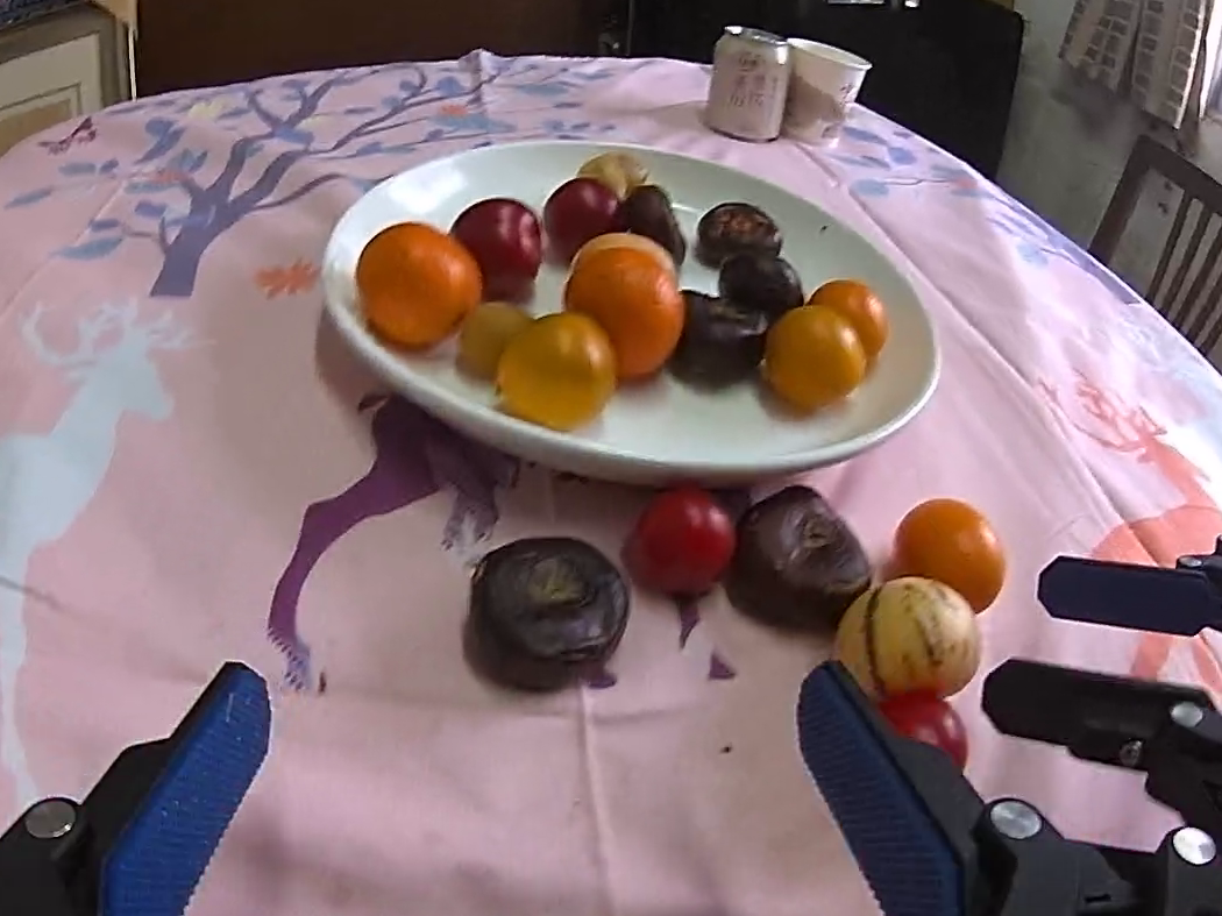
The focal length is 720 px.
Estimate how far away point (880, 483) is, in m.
0.24
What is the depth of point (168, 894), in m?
0.07
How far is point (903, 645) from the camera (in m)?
0.15
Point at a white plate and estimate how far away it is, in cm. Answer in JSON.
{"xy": [668, 431], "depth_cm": 24.6}
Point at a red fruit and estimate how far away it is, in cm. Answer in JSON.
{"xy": [499, 231], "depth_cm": 27.3}
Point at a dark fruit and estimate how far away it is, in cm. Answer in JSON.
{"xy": [552, 604], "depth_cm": 17.7}
